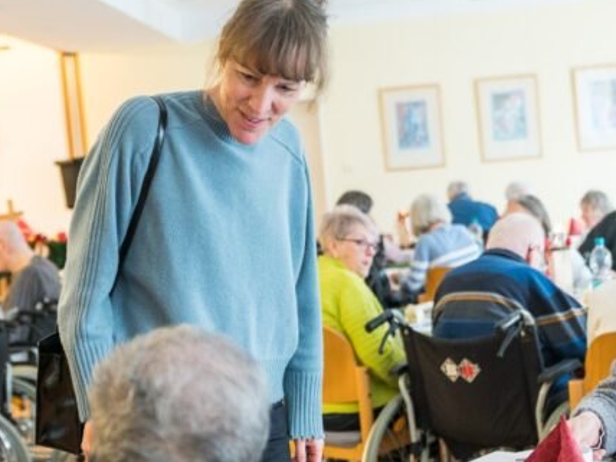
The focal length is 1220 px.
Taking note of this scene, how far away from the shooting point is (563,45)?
11818mm

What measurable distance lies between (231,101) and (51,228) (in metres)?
10.9

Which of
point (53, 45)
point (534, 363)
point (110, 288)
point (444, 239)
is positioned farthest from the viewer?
point (53, 45)

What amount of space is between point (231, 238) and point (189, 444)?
92 centimetres

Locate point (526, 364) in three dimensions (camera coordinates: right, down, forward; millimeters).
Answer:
(677, 415, 3762)

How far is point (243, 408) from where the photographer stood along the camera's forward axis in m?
1.25

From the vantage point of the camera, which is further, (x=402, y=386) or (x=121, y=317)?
(x=402, y=386)

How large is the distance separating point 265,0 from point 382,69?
10181 millimetres

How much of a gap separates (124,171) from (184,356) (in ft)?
2.70

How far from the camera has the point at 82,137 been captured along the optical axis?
12699mm

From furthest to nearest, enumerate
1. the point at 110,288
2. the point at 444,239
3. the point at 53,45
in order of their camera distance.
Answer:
the point at 53,45, the point at 444,239, the point at 110,288

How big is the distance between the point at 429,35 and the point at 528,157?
155 centimetres

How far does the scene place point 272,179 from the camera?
2.21 m

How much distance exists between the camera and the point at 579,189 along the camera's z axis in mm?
11829

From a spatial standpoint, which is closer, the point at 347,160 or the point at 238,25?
the point at 238,25

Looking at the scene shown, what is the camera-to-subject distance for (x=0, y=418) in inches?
195

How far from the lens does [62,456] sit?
18.7 ft

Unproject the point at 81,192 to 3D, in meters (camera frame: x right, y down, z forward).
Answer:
(-0.38, -0.06, 2.07)

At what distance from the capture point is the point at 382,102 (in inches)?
478

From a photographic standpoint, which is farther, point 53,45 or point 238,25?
point 53,45

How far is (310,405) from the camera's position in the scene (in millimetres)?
2302

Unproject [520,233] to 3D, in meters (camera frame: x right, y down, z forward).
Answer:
(0.78, 0.01, 4.44)

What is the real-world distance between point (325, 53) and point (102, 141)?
407mm
